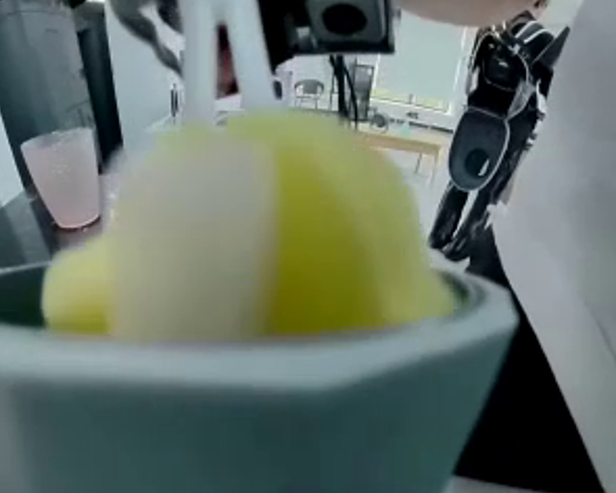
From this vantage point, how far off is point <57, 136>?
approximately 28.7 centimeters
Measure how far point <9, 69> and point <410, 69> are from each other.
approximately 514.6 centimeters
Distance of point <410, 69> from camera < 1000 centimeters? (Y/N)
Y
